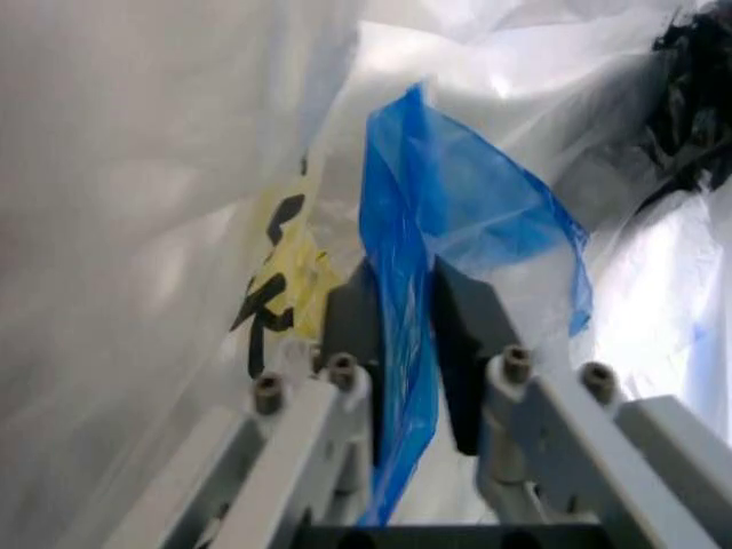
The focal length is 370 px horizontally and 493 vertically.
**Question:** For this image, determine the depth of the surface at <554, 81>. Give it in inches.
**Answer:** 8.7in

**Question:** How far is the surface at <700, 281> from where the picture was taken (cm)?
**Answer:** 21.6cm

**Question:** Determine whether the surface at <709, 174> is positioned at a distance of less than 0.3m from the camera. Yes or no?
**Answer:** Yes

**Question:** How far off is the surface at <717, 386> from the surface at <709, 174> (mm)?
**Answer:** 94mm

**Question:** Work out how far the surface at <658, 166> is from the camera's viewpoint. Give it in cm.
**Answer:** 20.0cm

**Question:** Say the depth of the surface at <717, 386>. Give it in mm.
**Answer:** 213mm

